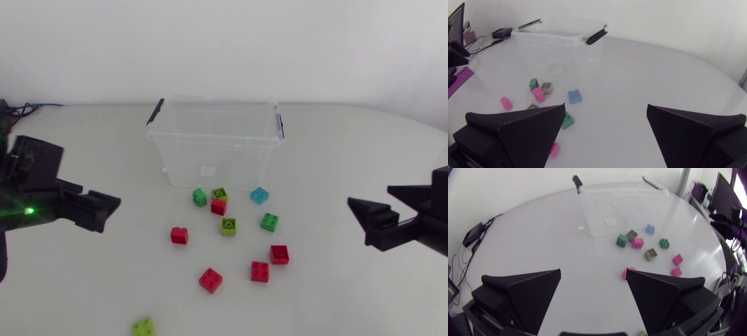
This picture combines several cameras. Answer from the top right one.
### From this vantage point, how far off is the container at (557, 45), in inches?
about 11.4 inches

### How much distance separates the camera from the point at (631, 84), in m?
about 0.421 metres

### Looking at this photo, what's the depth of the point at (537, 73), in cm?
about 43.4 centimetres

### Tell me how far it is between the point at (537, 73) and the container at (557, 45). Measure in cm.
about 19.4 centimetres

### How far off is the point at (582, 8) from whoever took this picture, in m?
about 0.685 metres

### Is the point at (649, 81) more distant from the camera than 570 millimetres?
no

